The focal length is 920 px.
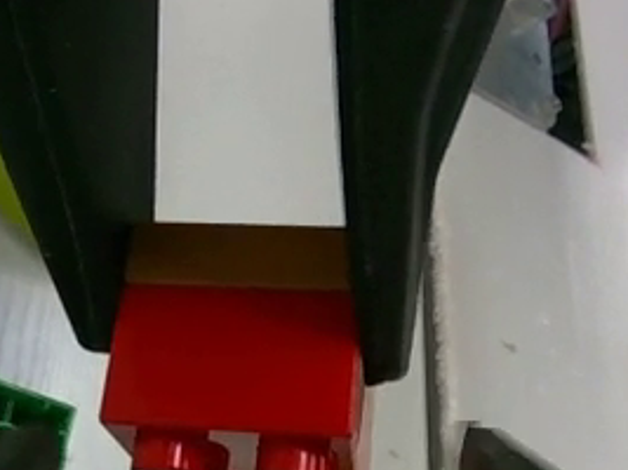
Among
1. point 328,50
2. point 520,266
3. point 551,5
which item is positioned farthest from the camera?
point 551,5

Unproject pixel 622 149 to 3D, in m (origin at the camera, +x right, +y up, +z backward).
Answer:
(0.171, 0.046, -0.522)

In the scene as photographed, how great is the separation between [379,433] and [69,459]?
0.411 ft

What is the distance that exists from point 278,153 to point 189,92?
4.1 cm

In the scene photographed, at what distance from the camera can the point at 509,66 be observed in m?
0.47

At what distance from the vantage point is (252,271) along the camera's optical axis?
11.9 cm

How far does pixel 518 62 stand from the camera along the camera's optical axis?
474 mm

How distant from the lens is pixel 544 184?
454 millimetres

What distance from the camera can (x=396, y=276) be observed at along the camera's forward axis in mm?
107

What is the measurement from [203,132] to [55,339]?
0.10 m

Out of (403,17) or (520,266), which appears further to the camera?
(520,266)

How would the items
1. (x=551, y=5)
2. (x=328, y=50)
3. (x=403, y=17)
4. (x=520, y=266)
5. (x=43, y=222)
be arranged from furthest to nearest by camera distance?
1. (x=551, y=5)
2. (x=520, y=266)
3. (x=328, y=50)
4. (x=43, y=222)
5. (x=403, y=17)

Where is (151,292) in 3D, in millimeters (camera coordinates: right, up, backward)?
(-21, -8, -118)

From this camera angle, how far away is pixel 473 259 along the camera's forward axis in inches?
15.64

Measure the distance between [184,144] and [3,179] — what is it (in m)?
0.08

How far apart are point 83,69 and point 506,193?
0.34m

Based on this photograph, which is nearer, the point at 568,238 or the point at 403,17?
the point at 403,17

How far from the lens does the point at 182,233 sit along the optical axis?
123 millimetres

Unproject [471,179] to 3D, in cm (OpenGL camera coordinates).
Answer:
(7.0, 2.4, -41.5)

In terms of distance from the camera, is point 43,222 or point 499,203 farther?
point 499,203

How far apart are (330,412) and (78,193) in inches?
1.54

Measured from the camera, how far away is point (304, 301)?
11.6 cm

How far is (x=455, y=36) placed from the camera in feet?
0.30
